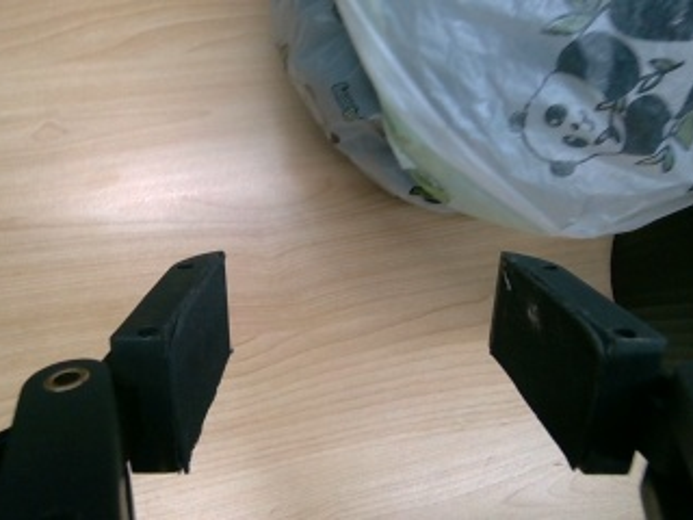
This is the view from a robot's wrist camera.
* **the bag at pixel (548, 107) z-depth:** 19 centimetres
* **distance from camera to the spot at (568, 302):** 8 centimetres
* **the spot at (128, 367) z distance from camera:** 7 centimetres
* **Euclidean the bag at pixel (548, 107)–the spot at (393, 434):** 21 centimetres
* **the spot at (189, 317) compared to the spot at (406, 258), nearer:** The spot at (189, 317)
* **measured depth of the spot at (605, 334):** 7 centimetres
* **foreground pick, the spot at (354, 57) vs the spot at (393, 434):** The spot at (354, 57)
